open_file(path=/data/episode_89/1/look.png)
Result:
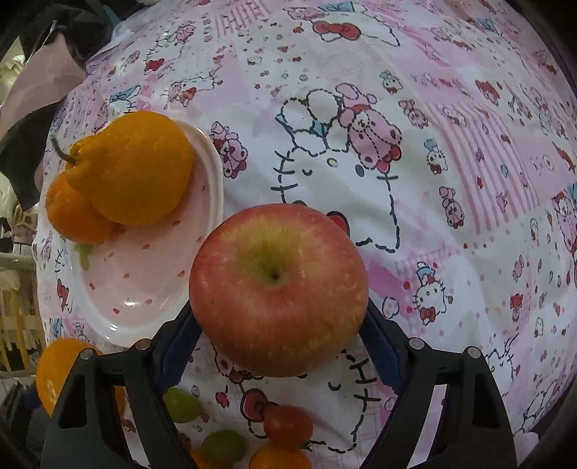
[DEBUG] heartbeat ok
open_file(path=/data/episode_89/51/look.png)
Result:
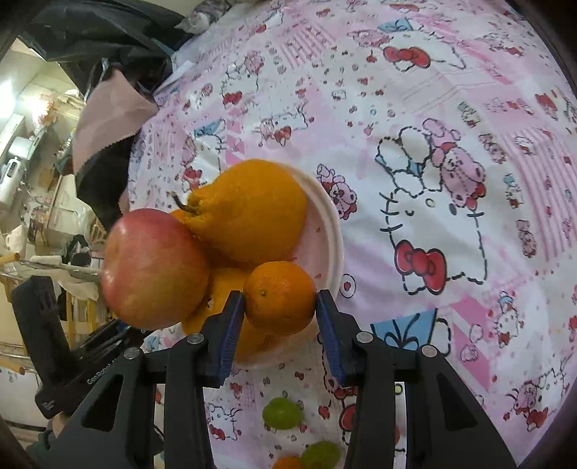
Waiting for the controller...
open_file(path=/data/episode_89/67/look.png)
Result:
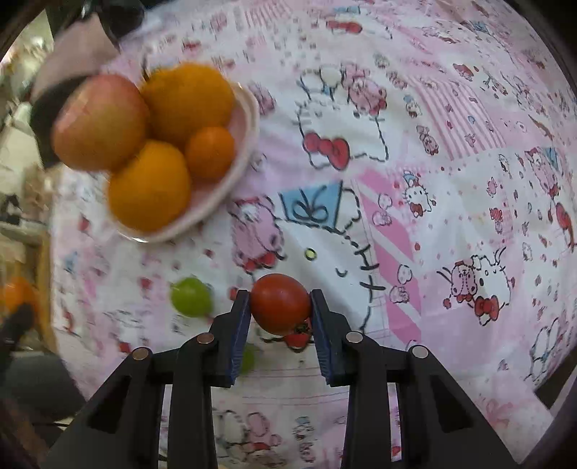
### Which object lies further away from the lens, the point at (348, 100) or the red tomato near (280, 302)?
The point at (348, 100).

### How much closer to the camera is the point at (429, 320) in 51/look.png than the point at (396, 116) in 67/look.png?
37 mm.

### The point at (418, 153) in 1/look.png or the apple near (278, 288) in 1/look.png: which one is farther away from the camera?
The point at (418, 153) in 1/look.png.

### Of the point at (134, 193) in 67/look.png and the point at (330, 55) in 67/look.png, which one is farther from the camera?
The point at (330, 55) in 67/look.png.

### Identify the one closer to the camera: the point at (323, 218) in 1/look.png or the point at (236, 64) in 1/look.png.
The point at (323, 218) in 1/look.png.

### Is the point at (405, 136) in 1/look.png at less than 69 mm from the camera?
No.

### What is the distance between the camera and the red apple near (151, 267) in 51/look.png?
Approx. 107 mm.

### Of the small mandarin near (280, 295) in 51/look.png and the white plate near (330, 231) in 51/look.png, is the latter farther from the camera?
Yes.

